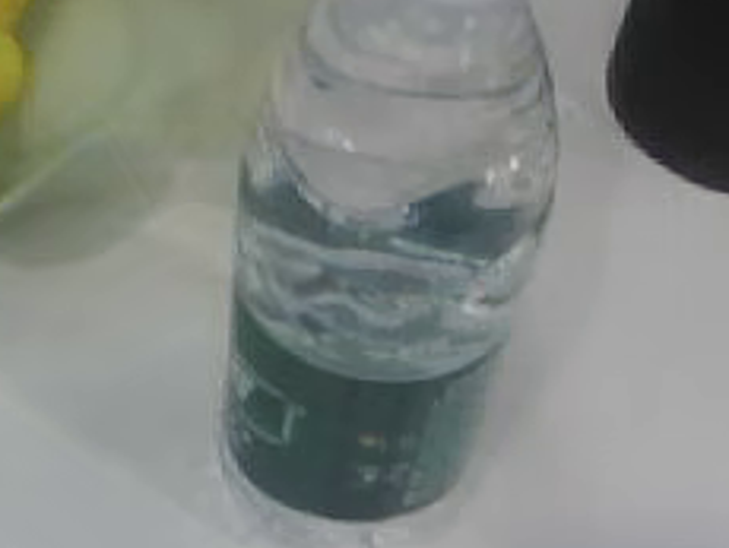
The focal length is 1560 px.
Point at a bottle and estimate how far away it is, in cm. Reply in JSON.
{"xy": [394, 185], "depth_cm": 26.7}
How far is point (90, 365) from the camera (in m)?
0.395
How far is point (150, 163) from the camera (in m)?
0.429
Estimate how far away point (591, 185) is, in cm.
44.3
